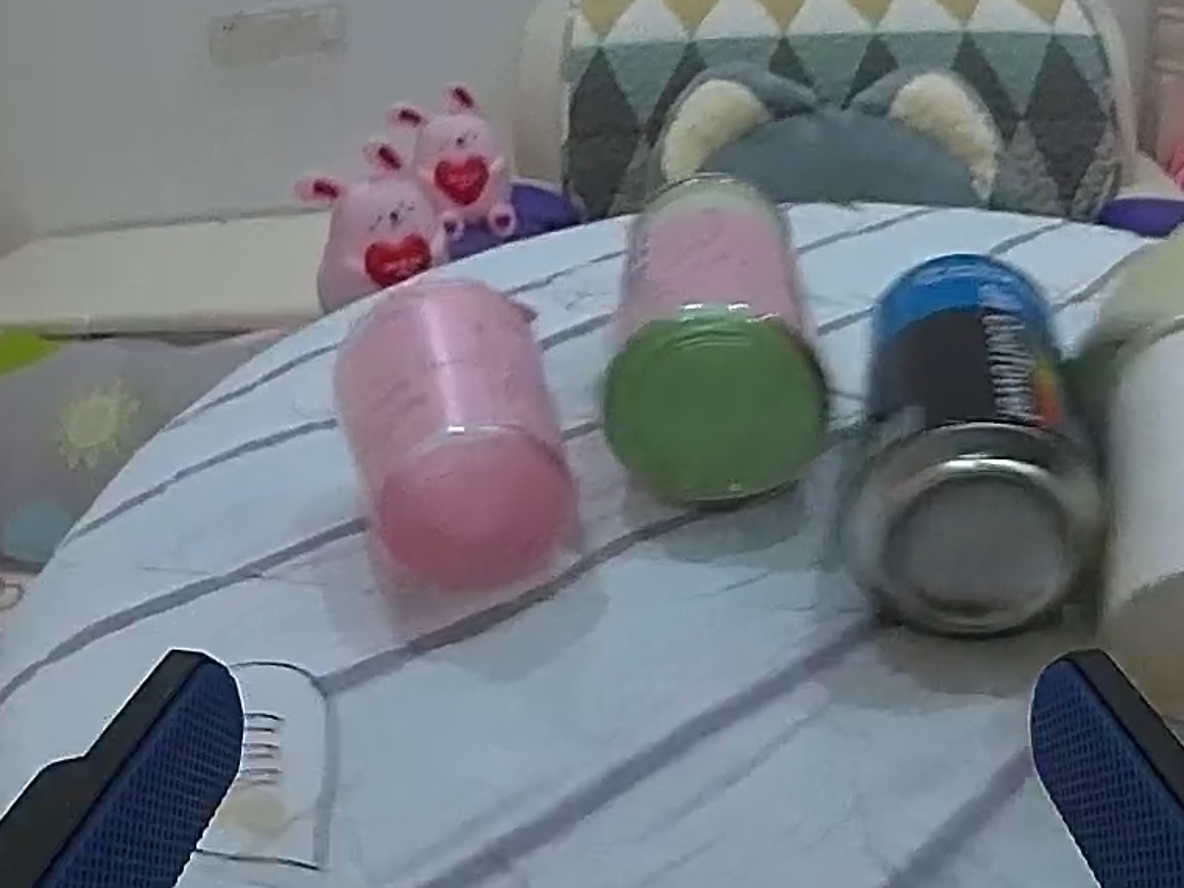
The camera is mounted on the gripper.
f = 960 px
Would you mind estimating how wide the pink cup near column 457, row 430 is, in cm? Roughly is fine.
Best guess: 5 centimeters.
